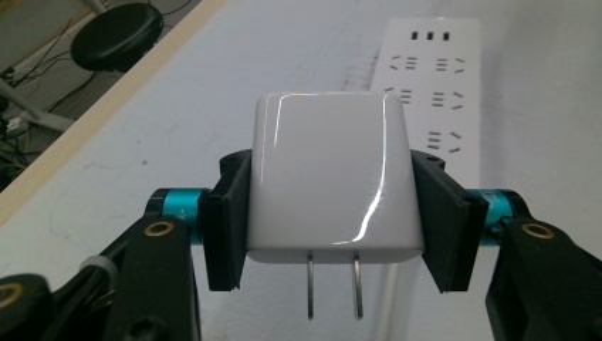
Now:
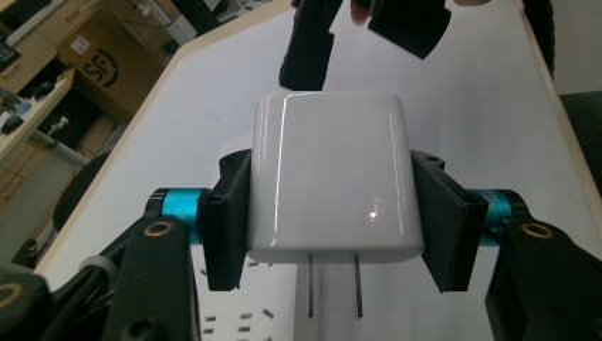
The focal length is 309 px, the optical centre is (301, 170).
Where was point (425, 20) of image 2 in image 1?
out of view
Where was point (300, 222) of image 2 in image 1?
moved
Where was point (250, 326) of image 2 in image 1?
[439, 139]
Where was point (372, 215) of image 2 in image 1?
moved
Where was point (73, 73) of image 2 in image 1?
out of view
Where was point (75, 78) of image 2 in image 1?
out of view
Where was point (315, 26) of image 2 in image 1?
out of view
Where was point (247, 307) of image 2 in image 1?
[435, 129]
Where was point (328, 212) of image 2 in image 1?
moved
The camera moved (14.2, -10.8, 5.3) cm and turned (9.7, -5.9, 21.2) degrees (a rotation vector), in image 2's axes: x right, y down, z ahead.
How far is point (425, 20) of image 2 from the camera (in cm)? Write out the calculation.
Match in image 1: out of view, so can't triangulate
Estimated depth ≈ 14.2 cm
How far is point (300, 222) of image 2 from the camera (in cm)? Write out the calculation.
Match in image 1: it moved, so can't triangulate
Estimated depth ≈ 7.4 cm
